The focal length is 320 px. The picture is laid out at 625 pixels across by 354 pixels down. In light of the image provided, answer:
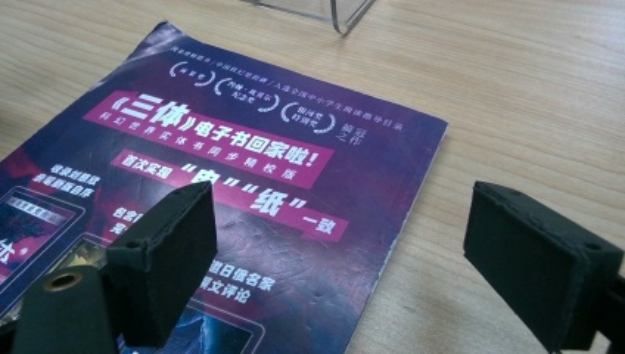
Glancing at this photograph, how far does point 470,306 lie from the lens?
113mm

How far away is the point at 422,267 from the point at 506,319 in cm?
3.1

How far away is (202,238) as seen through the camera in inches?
3.07

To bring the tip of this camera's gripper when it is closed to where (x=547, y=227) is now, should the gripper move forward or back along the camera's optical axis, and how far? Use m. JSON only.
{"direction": "back", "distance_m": 0.046}

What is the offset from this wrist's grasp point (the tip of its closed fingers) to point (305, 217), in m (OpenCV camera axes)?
(-0.011, 0.010, 0.015)

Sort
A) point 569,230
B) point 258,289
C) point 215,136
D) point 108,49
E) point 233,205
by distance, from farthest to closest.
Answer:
1. point 108,49
2. point 215,136
3. point 233,205
4. point 258,289
5. point 569,230

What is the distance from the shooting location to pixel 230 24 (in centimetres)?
22.8

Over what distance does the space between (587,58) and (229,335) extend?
8.98 inches

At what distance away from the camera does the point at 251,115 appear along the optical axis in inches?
6.37

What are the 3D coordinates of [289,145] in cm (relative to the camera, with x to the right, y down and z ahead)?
(-1.0, -1.5, 14.9)

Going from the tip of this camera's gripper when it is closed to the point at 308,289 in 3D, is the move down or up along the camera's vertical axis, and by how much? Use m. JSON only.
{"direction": "down", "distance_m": 0.033}

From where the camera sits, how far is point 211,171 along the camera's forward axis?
5.66 inches

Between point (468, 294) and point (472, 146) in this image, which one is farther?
point (472, 146)

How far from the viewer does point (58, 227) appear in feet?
0.438

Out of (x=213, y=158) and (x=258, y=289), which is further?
(x=213, y=158)

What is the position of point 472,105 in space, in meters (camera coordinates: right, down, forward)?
(0.083, -0.037, 0.165)

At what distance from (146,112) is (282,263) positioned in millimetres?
112

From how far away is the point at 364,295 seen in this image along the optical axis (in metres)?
0.110

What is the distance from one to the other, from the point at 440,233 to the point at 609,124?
0.104 meters

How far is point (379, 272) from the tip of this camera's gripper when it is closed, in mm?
31

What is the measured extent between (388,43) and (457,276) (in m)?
0.146

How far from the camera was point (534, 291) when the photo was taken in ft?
0.224

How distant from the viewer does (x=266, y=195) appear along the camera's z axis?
0.135 meters

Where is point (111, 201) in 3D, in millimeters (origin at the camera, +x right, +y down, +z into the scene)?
(-87, 11, 139)

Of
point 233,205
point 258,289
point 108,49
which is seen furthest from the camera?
point 108,49

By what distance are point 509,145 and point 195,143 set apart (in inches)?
5.86

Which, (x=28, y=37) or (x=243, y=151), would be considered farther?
(x=28, y=37)
